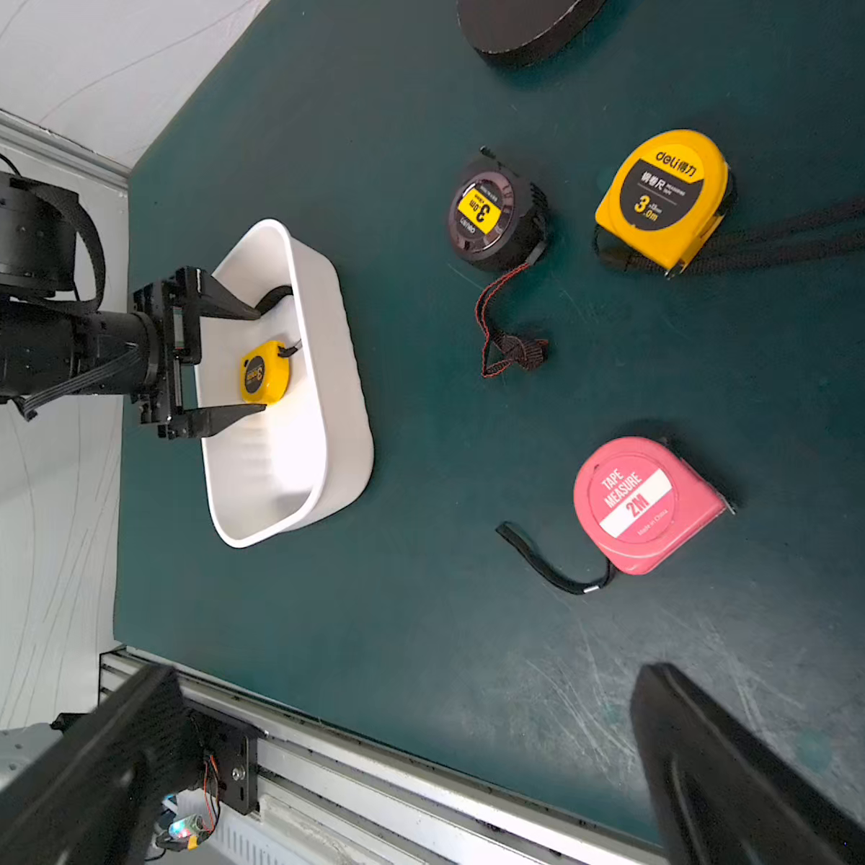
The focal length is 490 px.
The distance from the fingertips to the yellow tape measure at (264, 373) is 39.7 centimeters.
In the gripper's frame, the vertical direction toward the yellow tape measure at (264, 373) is down.
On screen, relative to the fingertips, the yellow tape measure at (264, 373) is higher.
